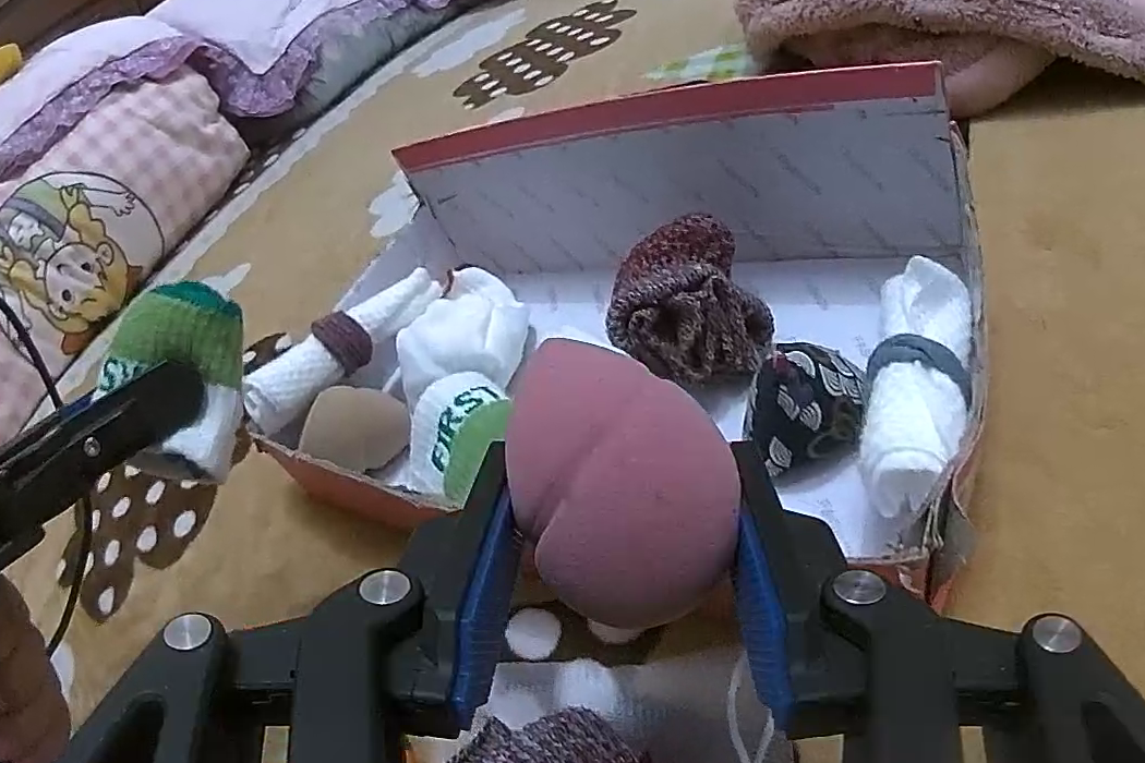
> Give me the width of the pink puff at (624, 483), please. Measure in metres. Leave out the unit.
0.03
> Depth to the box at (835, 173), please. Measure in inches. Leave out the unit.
10
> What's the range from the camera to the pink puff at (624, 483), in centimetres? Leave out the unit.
9
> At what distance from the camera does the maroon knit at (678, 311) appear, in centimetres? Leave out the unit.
23
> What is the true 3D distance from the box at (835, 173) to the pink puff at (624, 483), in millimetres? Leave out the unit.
191
